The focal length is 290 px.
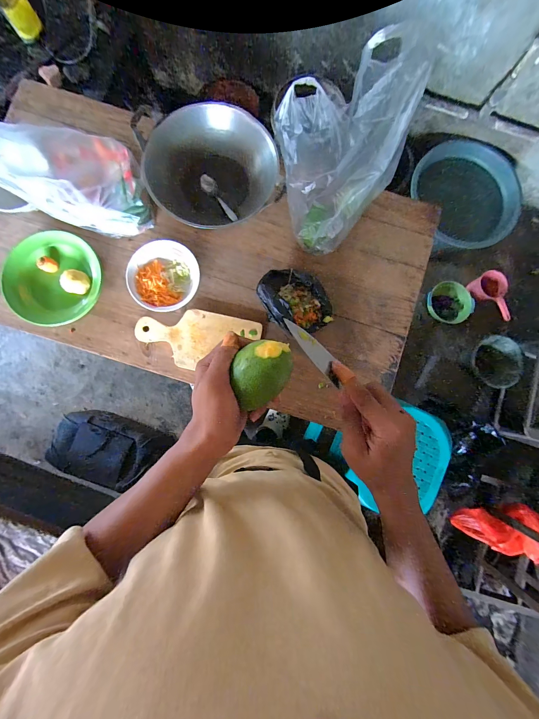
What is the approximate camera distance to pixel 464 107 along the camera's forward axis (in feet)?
3.97

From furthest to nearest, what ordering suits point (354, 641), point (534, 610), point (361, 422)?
point (534, 610) → point (361, 422) → point (354, 641)

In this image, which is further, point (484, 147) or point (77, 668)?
point (484, 147)

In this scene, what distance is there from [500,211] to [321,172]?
1.35m

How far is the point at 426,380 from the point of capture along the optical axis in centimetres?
143.3

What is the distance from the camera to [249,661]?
0.15 m

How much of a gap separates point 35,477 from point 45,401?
1.572 feet

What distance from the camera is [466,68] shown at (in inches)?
42.36

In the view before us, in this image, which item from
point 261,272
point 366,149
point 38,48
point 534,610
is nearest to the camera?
point 366,149

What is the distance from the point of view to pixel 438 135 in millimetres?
1298

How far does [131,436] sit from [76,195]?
0.93m

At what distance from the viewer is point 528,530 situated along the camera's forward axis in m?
1.20

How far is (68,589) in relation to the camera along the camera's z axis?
0.839ft

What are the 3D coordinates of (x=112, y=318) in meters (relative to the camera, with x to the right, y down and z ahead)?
(-0.373, -0.098, 0.690)

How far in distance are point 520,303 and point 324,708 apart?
239.2cm

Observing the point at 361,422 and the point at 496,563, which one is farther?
the point at 496,563

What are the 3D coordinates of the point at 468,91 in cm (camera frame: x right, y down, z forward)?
(78.8, -105.7, 114.8)

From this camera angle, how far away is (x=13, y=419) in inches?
54.44

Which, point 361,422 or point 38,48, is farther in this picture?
point 38,48

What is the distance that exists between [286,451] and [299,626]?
15.15 inches

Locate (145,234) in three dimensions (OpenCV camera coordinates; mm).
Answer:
(-304, -306, 714)

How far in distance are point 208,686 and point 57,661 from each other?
0.09 metres

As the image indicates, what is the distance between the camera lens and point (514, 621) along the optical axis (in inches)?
51.63
